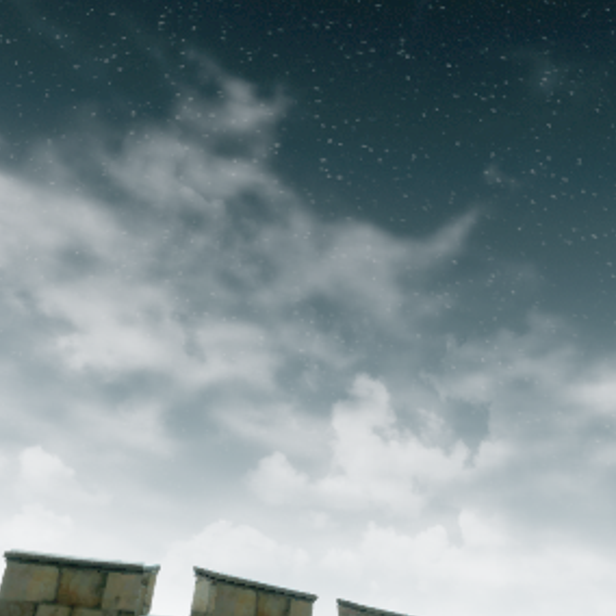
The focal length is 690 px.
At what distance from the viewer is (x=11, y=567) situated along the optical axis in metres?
10.8

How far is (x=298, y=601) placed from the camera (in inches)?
470

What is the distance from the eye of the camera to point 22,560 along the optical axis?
10.8 meters

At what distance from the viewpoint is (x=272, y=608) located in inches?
451
